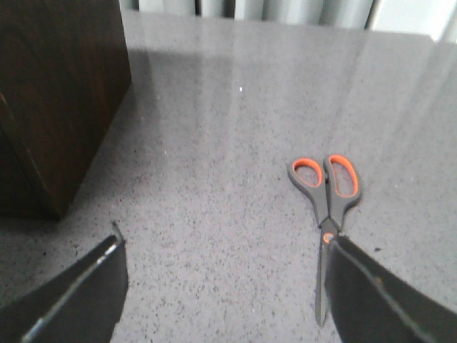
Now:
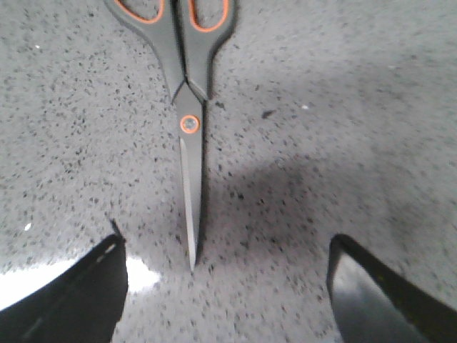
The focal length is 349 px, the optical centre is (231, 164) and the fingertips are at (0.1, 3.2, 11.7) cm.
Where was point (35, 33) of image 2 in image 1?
[248, 180]
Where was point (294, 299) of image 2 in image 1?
out of view
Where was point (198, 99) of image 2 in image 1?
[335, 227]
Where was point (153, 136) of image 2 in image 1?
[303, 242]
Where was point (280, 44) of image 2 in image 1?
[387, 216]
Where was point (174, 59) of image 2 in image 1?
[324, 205]
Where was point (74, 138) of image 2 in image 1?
[257, 231]
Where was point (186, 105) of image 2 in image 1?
[328, 228]
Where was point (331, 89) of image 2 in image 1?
[421, 247]
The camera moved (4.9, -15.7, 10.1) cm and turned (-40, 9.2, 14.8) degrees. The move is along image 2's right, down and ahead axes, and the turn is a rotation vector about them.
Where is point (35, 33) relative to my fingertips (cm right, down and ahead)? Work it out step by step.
Match in image 1: (248, 180)
Lens distortion: small
Without the rotation = (248, 180) rotated by (40, -9.2, -14.8) degrees = (153, -99)
Parallax in y = -99 - 33 = -132 px
Pixels from centre = -99 - 164 = -263 px
Depth = (focal length × move down - pixels from centre × move ahead) / parallax = (349 × (-15.7) - (-263) × 10.1) / (-132) = (-5479.3 - (-2656.3)) / (-132) = -2823 / (-132) = 21.4 cm
Right of the camera ≈ -11.9 cm
Down from the camera ≈ -7.9 cm
Offset = (right, down, depth) - fingertips = (-11.9, -7.9, 21.4) - (0.1, 3.2, 11.7) = (-12.0, -11.1, 9.7) cm
Would the fingertips close on that exact spot? no
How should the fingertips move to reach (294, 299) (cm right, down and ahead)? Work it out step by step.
Match in image 1: out of view, so can't triangulate
Depth by eye ≈ 20.8 cm
Right of the camera = (x - centre x) × depth / focal length = (294 - 231) × 20.8 / 349 = 3.8 cm
Down from the camera = (y - centre y) × depth / focal length = (299 - 164) × 20.8 / 349 = 8.0 cm
Offset = (right, down, depth) - fingertips = (3.8, 8.0, 20.8) - (0.1, 3.2, 11.7) = (3.7, 4.8, 9.1) cm
Would the fingertips close on that exact spot? no
